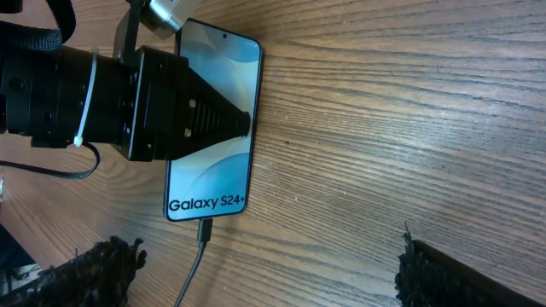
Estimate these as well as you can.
[INFO] pixel (131, 43) depth value: 17.4 cm
[INFO] greater camera distance (pixel (57, 77), pixel (218, 53)): Pixel (218, 53)
[INFO] Euclidean distance pixel (320, 191) to pixel (218, 53): 14.3 cm
[INFO] depth reading for pixel (83, 158): 45.4 cm
[INFO] pixel (522, 138) depth estimate: 15.8 cm
[INFO] camera proximity pixel (320, 191) vs pixel (488, 162): Pixel (488, 162)
